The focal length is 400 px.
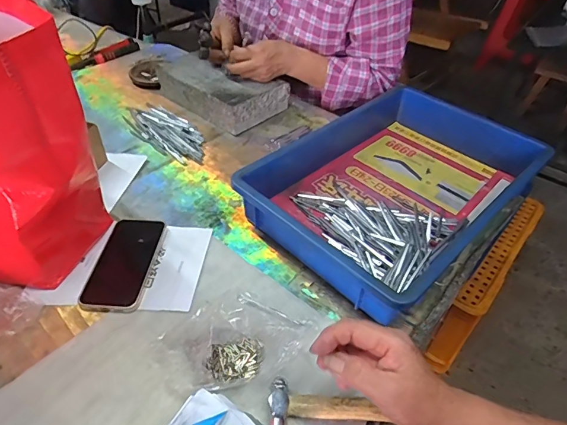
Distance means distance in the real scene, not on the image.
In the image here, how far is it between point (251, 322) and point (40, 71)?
329 millimetres

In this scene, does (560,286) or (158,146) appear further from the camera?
(560,286)

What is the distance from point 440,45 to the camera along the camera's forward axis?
1.58 meters

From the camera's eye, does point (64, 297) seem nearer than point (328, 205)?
Yes

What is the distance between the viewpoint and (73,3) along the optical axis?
5.804ft

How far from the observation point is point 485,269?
2.937ft

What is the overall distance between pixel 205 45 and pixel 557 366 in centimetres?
106.7

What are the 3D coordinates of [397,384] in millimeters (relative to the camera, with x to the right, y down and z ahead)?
(82, 125, 293)

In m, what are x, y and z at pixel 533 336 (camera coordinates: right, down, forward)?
(0.625, 0.312, 1.019)

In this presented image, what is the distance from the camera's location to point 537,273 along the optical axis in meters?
1.16

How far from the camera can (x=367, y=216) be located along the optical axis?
0.57m

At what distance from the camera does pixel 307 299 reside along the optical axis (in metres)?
0.51

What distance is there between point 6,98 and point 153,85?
541 mm

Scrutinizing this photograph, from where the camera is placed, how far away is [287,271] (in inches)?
20.99

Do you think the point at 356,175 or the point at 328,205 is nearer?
the point at 328,205

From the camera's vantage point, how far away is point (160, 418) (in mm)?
395

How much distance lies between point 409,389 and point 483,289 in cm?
66.3

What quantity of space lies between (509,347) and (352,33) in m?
0.83

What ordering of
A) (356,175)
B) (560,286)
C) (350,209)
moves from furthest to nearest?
1. (560,286)
2. (356,175)
3. (350,209)

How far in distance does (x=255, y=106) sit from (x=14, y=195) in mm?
450

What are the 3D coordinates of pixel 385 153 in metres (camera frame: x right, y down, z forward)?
(0.178, -0.104, 0.714)

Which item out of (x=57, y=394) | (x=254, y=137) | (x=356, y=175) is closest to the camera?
(x=57, y=394)

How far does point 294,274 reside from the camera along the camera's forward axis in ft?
1.74
